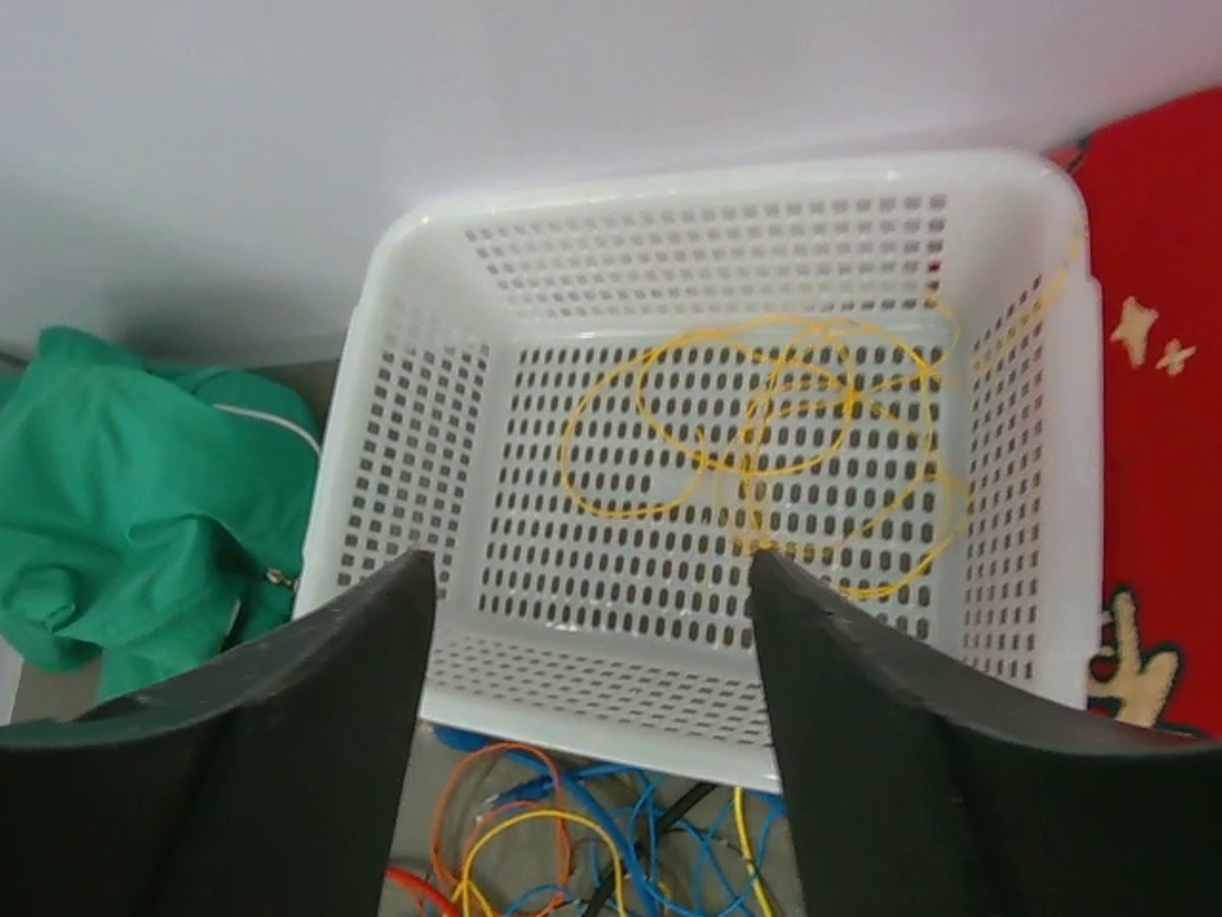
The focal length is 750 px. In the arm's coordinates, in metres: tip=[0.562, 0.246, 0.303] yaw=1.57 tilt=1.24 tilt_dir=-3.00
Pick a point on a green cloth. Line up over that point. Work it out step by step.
Green cloth: at (159, 486)
Spot straight below the gripper: (787, 665)
Offset right in the image: about -0.319 m
Offset up in the image: about 0.094 m
Image right, in the arm's axes = (cos(yaw), sin(yaw)) = (cos(1.57), sin(1.57)) = (0.001, 1.000)
Image up, in the arm's axes = (-sin(yaw), cos(yaw)) = (-1.000, 0.001)
Move = offset right * image right + offset up * image up = -0.319 * (0.001, 1.000) + 0.094 * (-1.000, 0.001) = (-0.094, -0.319) m
Goal = tip + move = (0.562, 0.246) + (-0.094, -0.319) = (0.468, -0.073) m
Length of the move = sqrt((-0.094)^2 + (-0.319)^2) = 0.333 m
Already lined up (within 0.02 m)? 0.333 >= 0.02, so no
